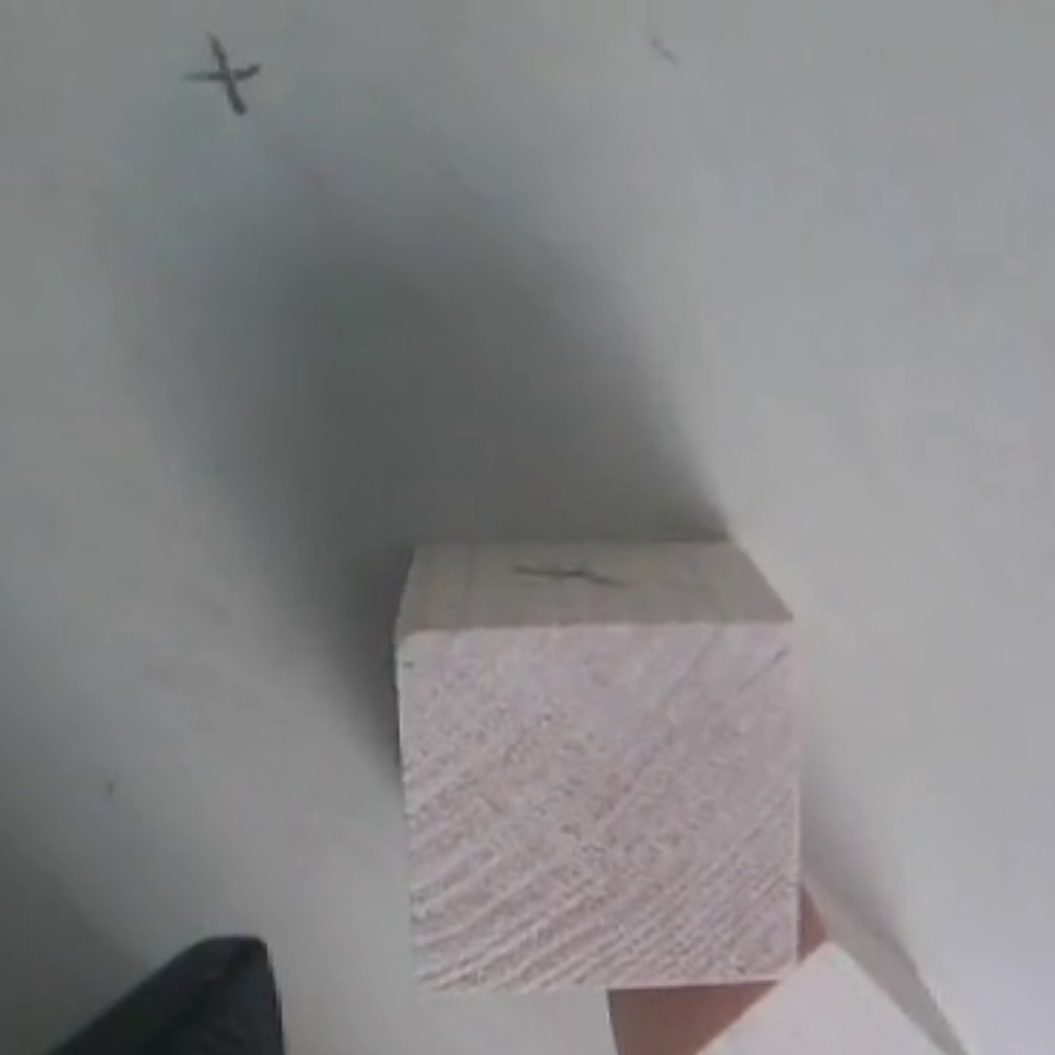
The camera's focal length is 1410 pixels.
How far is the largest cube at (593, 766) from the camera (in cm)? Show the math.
True size ≈ 4.8 cm
Opposite edges: (405, 770), (799, 763)
Apparent size = √((799 − 405)² + (770 − 763)²) = 394 px
Distance from the camera = focal length × true size ÷ apparent size = 1410 × 4.8 ÷ 394 = 17.2 cm
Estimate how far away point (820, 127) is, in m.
0.21
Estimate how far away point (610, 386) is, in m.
0.21
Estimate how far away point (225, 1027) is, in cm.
10.6
